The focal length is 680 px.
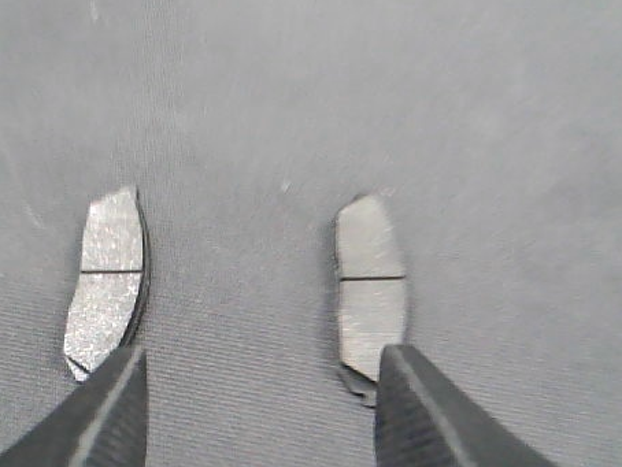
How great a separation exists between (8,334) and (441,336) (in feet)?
0.713

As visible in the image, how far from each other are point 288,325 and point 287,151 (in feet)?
0.345

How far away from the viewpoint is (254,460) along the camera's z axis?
0.313 m

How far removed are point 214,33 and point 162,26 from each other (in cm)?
3.4

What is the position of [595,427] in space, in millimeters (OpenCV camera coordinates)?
(131, 90, 327)

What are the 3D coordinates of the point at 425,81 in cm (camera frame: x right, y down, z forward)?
(6.9, -9.2, 41.6)

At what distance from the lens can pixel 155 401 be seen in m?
0.322

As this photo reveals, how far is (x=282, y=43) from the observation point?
0.426m

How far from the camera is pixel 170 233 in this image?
14.27 inches

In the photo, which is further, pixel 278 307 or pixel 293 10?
pixel 293 10

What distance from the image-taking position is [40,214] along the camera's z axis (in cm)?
36.4

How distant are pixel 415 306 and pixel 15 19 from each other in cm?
30.9

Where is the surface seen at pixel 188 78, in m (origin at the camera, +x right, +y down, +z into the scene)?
(-0.075, -0.095, 0.410)

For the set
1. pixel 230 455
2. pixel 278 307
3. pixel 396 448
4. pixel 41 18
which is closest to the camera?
pixel 396 448

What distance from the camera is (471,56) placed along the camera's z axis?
1.400ft

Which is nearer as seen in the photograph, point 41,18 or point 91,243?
point 91,243

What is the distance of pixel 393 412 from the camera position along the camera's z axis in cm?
10.9

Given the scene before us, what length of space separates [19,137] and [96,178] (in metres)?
0.056

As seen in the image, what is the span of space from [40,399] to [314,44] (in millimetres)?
262

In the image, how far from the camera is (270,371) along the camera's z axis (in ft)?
1.086

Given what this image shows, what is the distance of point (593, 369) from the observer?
34.0 cm

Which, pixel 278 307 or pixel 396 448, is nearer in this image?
pixel 396 448

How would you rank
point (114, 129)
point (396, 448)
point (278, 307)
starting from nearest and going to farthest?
point (396, 448)
point (278, 307)
point (114, 129)
